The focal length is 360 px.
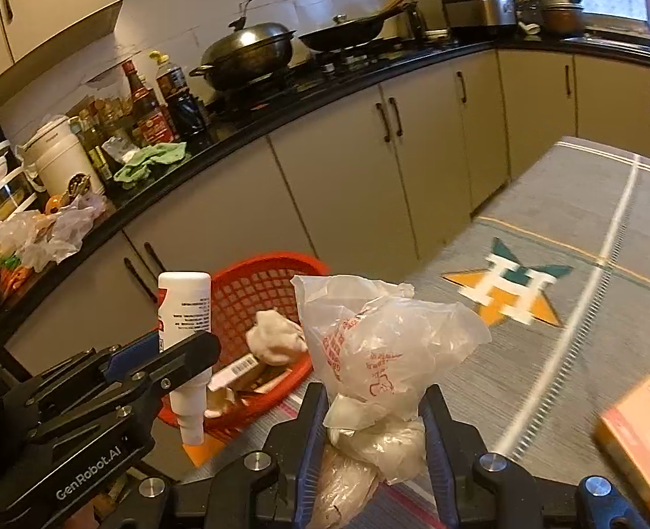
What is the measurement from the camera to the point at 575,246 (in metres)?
0.258

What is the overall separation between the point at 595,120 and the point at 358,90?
984mm

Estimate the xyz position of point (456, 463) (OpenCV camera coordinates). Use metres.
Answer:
(0.031, 0.047, 0.071)

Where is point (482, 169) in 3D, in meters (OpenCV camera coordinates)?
(0.676, -0.432, 1.417)

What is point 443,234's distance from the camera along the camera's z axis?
1.387m

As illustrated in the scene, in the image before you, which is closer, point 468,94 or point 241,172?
point 241,172

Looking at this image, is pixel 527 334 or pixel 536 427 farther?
pixel 527 334

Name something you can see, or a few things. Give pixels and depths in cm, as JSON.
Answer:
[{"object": "bench", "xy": [636, 260], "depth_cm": 22.0}, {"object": "red basket", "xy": [266, 300], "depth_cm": 41.0}, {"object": "plastic bag", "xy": [382, 347], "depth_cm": 9.0}, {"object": "black counter", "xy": [318, 92], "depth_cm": 84.0}, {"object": "lidded wok", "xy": [249, 51], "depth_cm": 87.6}, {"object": "green rag", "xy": [150, 158], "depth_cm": 74.3}]

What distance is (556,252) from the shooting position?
0.857ft

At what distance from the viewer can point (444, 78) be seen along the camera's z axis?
109.5cm

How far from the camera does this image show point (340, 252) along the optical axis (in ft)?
3.499

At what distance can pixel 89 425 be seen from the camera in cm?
10.7

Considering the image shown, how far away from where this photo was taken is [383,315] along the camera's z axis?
3.81 inches

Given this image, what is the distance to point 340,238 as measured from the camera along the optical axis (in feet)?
3.426

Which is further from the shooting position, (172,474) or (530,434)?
(172,474)

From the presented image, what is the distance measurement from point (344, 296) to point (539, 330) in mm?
175

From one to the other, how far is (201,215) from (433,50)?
0.989 m

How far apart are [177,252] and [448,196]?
1.022 m
